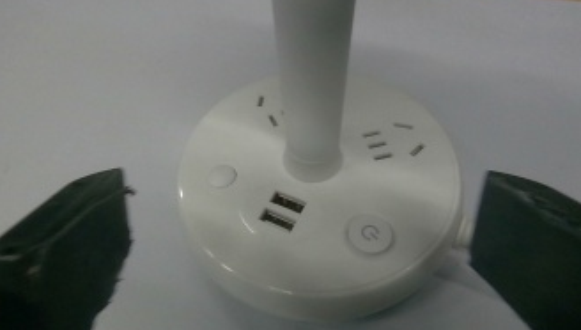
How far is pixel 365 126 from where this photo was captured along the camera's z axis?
0.172 metres

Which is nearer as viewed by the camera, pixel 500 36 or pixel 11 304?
pixel 11 304

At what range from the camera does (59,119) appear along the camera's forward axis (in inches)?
8.79

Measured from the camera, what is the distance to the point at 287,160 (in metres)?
0.156

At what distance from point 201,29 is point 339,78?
184 millimetres

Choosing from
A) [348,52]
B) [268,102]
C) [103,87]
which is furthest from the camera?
[103,87]

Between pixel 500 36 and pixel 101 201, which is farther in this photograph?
pixel 500 36

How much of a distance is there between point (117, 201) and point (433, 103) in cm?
18.6

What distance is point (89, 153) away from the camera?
0.207 meters

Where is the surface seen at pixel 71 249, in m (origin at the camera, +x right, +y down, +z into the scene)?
(-0.038, 0.015, 0.063)

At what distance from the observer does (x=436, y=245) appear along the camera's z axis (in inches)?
5.46

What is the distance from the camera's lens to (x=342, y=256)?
137mm

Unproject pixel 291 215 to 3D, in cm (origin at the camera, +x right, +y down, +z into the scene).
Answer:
(0.0, 1.9, 14.7)

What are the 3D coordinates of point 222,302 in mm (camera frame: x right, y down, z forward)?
(-28, 57, 157)

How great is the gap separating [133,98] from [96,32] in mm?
86

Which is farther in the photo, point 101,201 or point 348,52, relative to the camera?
point 348,52

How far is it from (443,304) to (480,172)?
0.228 feet

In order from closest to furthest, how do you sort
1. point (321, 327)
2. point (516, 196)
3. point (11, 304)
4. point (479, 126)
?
1. point (11, 304)
2. point (516, 196)
3. point (321, 327)
4. point (479, 126)

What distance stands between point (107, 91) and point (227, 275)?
0.533ft

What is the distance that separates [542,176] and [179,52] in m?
0.220

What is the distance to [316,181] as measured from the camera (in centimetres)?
15.4

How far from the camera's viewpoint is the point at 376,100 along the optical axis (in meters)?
0.182

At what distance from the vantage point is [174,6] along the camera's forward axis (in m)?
0.291
